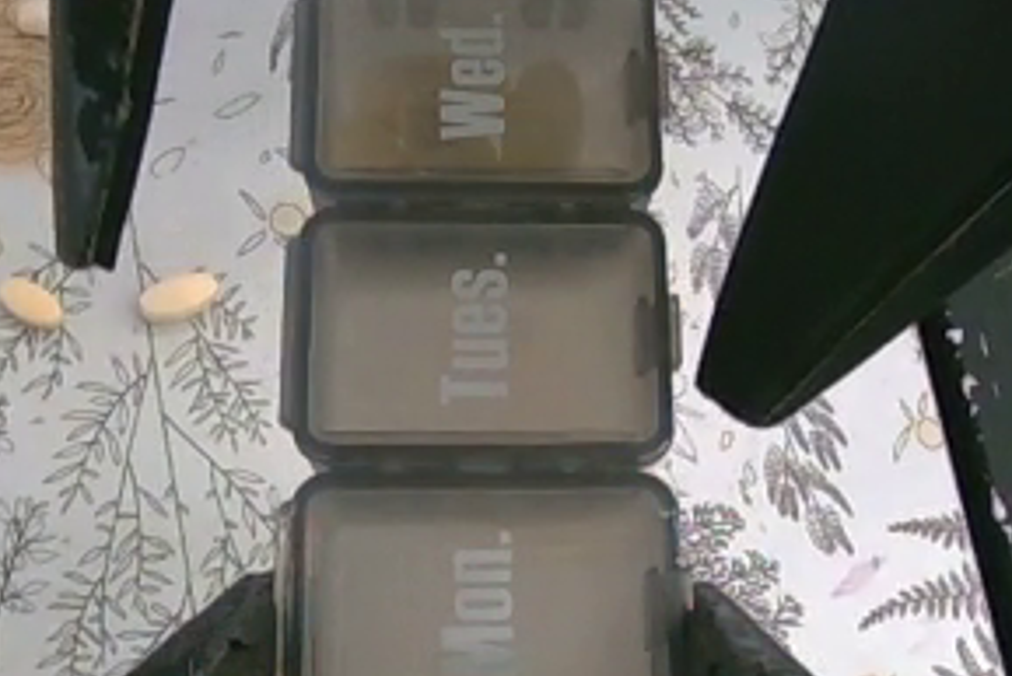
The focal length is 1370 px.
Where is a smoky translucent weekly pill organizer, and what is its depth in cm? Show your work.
Location: (456, 341)
Opposite edges: (288, 341), (674, 341)
Size in pixels = 674 − 288 = 386 px
True size ≈ 3.9 cm
Depth = focal length × true size ÷ size in pixels = 1370 × 3.9 ÷ 386 = 13.8 cm
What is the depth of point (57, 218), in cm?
11.4
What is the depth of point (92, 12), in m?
0.10
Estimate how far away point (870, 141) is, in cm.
12.5
